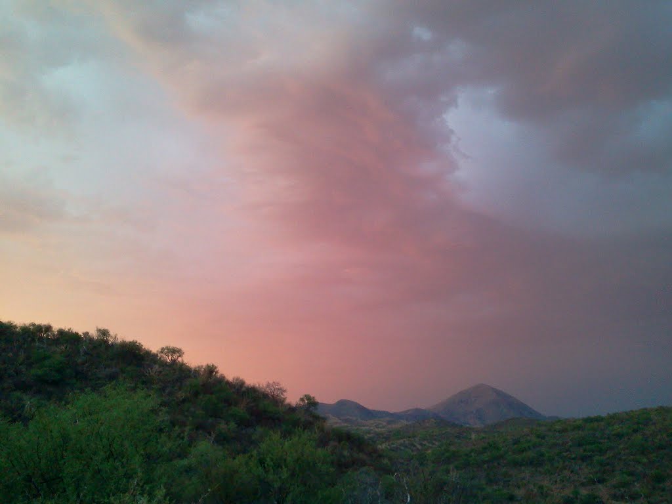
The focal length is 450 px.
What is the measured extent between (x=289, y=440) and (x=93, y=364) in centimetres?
1955

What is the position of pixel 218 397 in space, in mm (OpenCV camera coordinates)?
(-8734, 10837, 33531)

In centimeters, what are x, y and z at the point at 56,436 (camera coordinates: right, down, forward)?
(-750, 495, 1205)

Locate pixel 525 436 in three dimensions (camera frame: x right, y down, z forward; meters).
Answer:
(17.86, 17.37, 42.28)

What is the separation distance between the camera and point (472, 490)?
25312mm

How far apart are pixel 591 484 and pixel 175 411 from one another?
2681 centimetres

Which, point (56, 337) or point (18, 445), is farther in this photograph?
point (56, 337)

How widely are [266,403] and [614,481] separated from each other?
80.0 feet

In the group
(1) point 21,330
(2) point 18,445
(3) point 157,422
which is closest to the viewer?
(2) point 18,445

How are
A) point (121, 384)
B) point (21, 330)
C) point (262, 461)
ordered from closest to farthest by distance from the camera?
point (262, 461) → point (121, 384) → point (21, 330)

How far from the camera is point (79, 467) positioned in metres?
11.5

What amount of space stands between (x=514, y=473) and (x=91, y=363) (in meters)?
31.6

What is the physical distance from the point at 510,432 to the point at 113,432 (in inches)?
1792

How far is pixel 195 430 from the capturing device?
27547 mm

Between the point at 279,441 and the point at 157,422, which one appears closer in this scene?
the point at 157,422

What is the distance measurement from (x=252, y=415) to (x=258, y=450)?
14.7m

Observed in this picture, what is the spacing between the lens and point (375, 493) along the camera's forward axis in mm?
19656

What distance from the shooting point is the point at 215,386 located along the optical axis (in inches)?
1375

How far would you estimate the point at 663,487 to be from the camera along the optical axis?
26016 millimetres

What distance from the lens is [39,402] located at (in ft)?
80.6

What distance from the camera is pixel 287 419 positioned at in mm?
35531

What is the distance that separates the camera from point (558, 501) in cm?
2514

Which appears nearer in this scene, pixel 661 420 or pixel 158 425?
pixel 158 425
